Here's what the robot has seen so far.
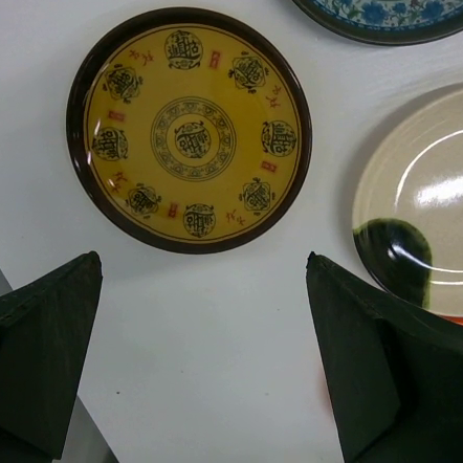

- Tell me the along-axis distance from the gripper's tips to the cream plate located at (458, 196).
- ~89 mm.
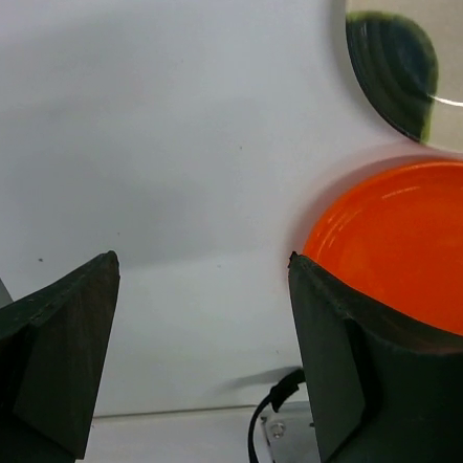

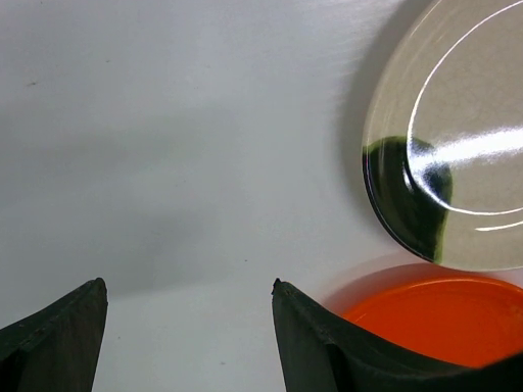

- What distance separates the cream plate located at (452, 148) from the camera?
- ~192 mm.
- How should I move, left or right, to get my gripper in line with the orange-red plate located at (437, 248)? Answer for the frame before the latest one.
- Right.
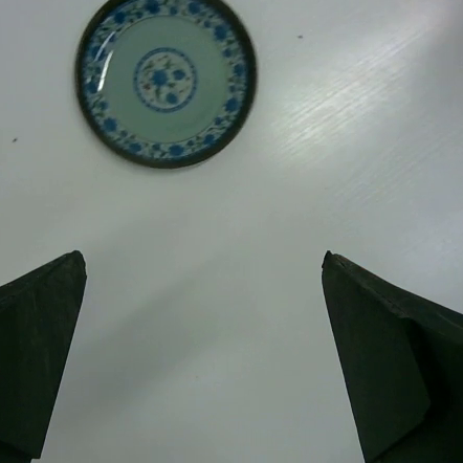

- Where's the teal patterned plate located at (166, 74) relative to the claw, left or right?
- Left.
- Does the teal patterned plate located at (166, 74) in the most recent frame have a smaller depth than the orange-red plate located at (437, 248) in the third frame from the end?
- No.
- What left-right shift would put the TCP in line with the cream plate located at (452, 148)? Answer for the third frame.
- Right by 127 mm.
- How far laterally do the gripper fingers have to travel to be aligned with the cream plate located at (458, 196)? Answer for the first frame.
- Right by 156 mm.
